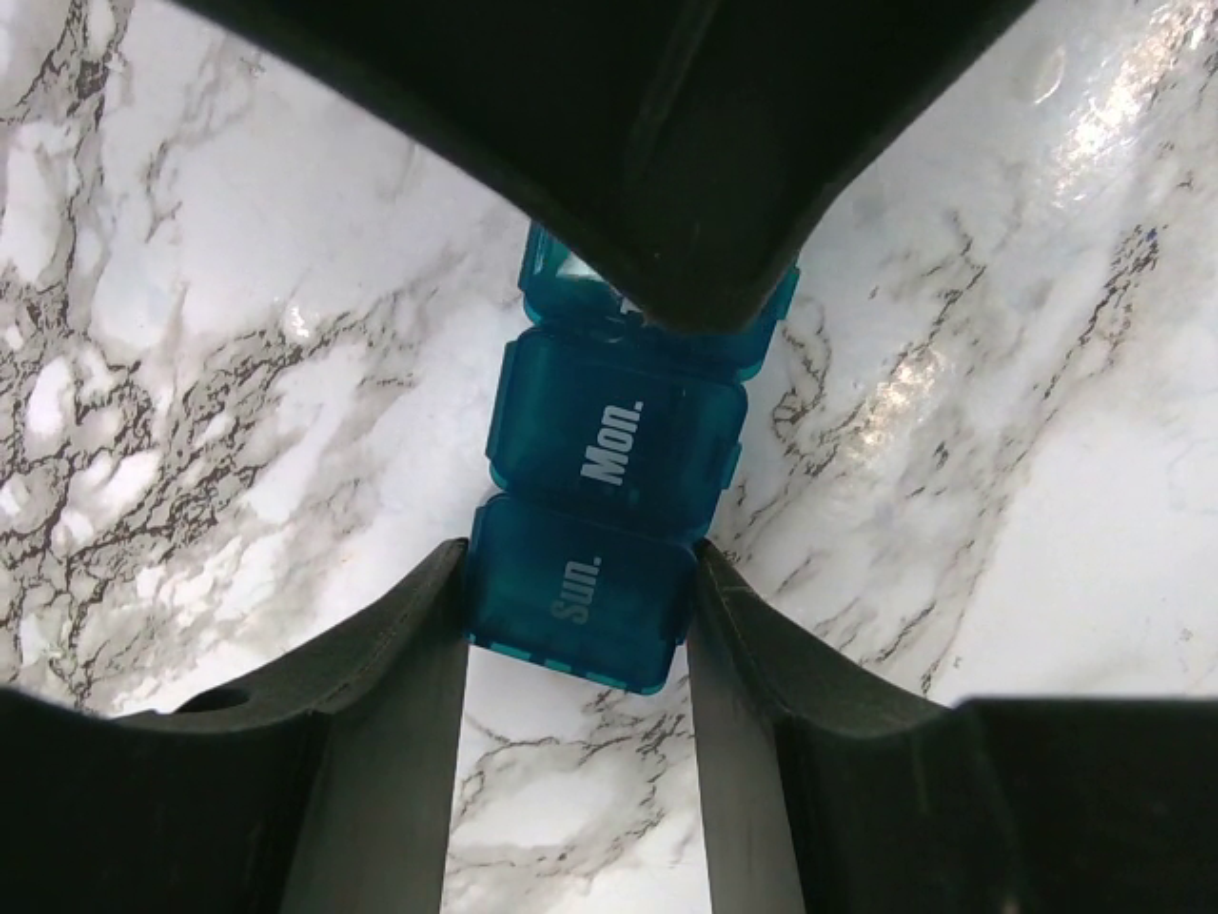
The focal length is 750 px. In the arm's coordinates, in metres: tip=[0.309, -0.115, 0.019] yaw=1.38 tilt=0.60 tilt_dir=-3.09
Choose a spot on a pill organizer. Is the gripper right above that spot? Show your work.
Pill organizer: at (619, 410)
Spot straight below the gripper: (582, 560)
Error right in the picture ≈ 0.011 m
Error up in the picture ≈ 0.035 m
Picture right, in the arm's axes = (cos(yaw), sin(yaw)) = (cos(1.38), sin(1.38)) = (0.190, 0.982)
Picture up, in the arm's axes = (-sin(yaw), cos(yaw)) = (-0.982, 0.190)
Move = error right × picture right + error up × picture up = 0.011 × (0.190, 0.982) + 0.035 × (-0.982, 0.190) = (-0.032, 0.017) m
New position = tip + move = (0.309, -0.115) + (-0.032, 0.017) = (0.277, -0.098) m
Length of the move = √((-0.032)² + 0.017²) = 0.036 m
Lined up (within 0.02 m)? 0.036 ≥ 0.02, so no
